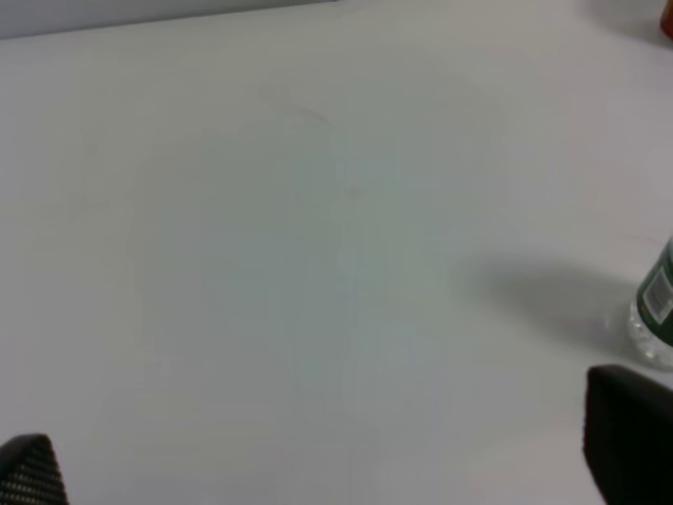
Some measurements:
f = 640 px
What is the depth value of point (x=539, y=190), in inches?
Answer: Around 19.0 inches.
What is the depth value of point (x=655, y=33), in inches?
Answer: Around 23.6 inches.
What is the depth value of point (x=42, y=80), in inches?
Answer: Around 23.6 inches.
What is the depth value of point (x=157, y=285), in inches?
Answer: Around 17.4 inches.
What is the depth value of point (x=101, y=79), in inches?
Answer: Around 23.5 inches.
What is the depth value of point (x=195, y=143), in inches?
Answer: Around 21.0 inches.
